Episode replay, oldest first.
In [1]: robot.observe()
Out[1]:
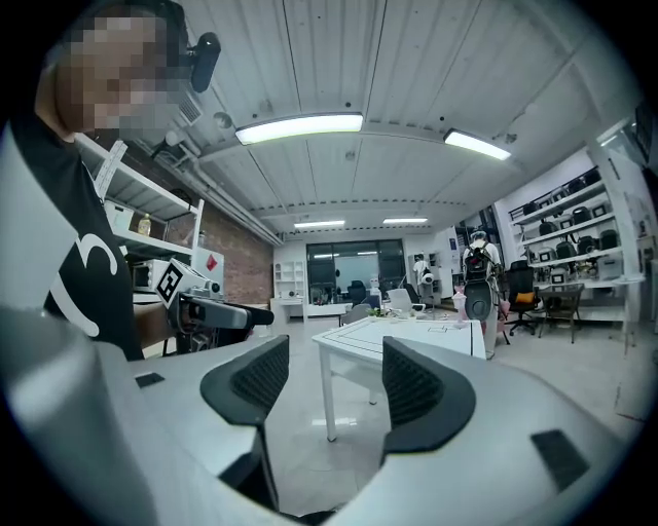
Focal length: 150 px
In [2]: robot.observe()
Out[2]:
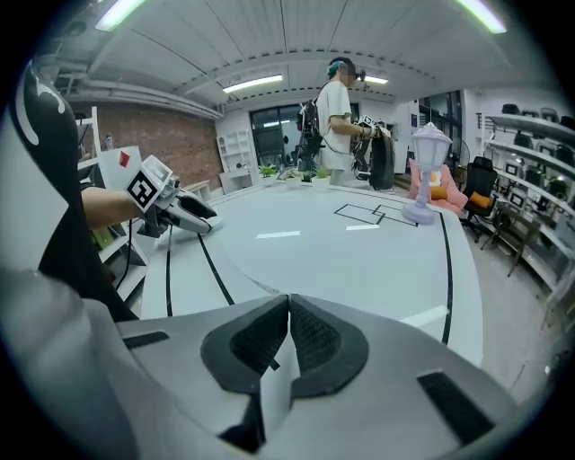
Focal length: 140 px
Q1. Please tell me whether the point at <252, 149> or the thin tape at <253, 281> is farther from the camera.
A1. point at <252, 149>

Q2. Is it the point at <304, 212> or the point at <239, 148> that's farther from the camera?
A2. point at <239, 148>

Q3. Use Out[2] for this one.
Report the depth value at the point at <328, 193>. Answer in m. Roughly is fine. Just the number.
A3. 0.4

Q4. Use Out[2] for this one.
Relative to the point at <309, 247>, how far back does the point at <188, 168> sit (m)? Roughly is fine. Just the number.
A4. 2.4

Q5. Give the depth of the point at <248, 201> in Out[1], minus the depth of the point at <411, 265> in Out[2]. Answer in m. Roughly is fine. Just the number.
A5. 2.9

